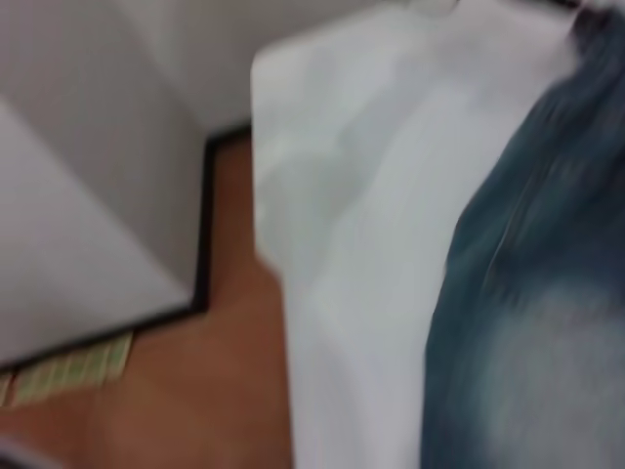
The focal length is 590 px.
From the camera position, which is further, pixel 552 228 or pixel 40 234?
pixel 40 234

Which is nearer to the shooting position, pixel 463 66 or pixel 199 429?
pixel 463 66

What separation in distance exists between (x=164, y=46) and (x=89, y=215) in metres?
0.631

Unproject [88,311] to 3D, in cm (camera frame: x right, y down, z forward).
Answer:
(-57.6, 18.7, 149.2)

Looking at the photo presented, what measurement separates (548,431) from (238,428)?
0.990 meters

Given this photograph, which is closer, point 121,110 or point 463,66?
point 463,66

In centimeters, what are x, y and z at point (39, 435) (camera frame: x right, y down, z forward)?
(-68.2, 48.7, 146.1)

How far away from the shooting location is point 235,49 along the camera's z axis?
5.540 feet

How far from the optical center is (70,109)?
123.6cm

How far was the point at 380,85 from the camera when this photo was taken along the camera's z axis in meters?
0.623

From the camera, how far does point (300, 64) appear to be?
708mm

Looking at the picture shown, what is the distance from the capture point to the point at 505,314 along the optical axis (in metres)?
0.414

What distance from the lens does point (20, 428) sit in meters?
1.494

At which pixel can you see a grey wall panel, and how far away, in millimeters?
(89,216), 1260 millimeters

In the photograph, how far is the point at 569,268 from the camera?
1.356 feet

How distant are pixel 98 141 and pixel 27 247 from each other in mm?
280

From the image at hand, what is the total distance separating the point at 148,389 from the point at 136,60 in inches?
33.48

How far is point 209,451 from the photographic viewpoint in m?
1.257
